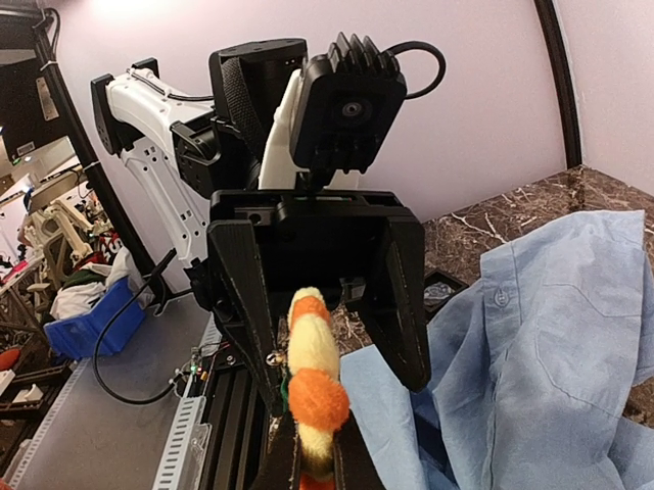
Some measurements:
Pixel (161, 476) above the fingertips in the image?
no
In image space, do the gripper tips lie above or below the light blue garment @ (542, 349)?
below
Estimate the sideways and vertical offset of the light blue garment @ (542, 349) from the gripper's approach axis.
135 millimeters to the right, 46 millimeters down
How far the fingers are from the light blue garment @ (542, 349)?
159 millimeters
